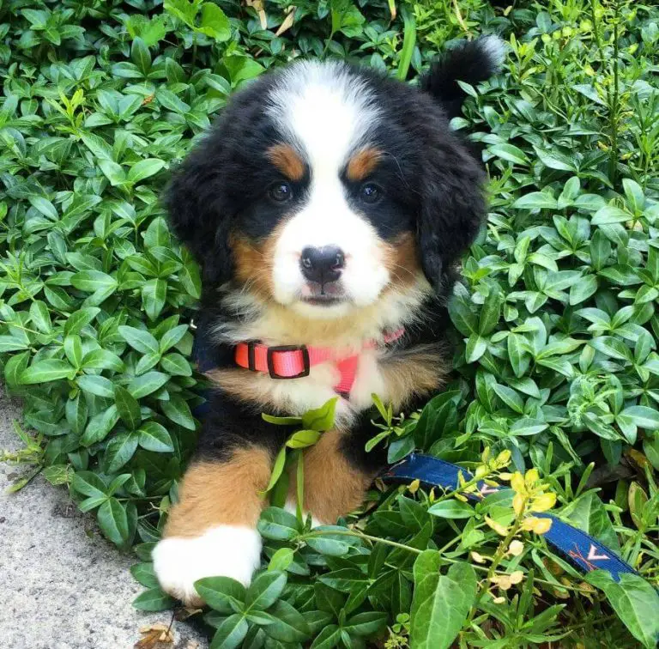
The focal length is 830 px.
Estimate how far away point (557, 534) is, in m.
0.426
